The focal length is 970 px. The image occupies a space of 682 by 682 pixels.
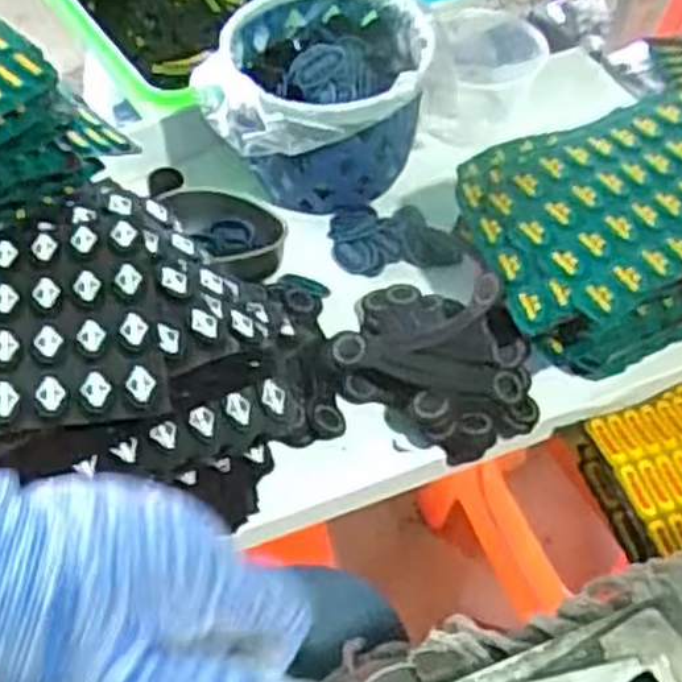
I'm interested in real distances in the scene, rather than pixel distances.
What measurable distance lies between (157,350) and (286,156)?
29.2 centimetres

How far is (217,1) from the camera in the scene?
1.025 metres

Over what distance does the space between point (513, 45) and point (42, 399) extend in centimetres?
59.3

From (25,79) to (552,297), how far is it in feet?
1.211

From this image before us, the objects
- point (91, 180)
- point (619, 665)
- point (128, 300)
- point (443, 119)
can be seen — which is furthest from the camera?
point (443, 119)

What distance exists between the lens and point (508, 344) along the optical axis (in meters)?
0.697

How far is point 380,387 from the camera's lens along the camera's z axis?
0.700m

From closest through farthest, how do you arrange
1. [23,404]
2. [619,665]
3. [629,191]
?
1. [619,665]
2. [23,404]
3. [629,191]

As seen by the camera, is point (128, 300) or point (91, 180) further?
point (91, 180)

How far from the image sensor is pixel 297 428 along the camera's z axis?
683mm

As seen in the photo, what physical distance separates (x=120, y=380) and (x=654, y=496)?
363 mm

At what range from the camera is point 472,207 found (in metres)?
0.719

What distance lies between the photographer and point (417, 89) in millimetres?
742

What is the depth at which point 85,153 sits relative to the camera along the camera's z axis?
0.621 metres

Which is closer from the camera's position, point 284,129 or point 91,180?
point 91,180

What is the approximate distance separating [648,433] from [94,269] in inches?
15.15

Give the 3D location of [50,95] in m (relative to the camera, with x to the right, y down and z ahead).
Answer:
(-0.179, -0.151, 0.594)

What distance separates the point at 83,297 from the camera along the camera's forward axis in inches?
20.83

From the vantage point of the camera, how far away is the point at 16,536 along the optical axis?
28.0 cm

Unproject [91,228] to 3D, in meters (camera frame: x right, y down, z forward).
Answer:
(-0.145, -0.065, 0.560)

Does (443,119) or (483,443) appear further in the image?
(443,119)

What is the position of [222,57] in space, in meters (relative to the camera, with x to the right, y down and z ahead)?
(-0.093, -0.220, 0.761)

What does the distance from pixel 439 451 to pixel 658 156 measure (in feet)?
0.869
